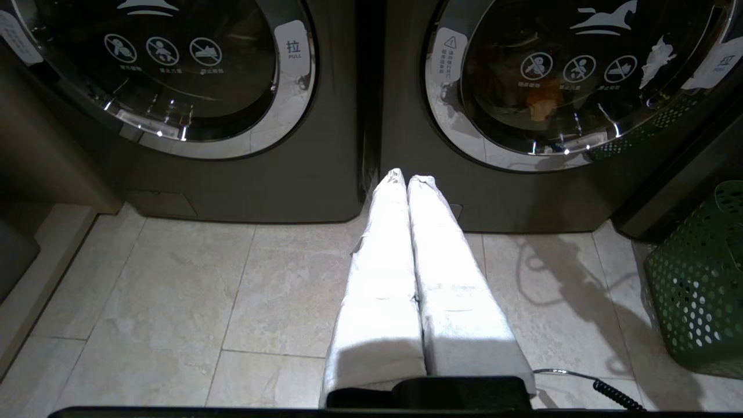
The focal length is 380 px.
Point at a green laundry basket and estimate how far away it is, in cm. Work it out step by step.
Pixel: (692, 266)
Edges: (693, 212), (693, 370)
Size in the image = 370 - 212 = 158 px
Actual size ≈ 36.1 cm
Distance = focal length · actual size / size in the image = 380 · 36.1 / 158 = 86.8 cm
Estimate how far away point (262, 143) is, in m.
0.82
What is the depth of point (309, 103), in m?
0.75
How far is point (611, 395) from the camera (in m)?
0.64
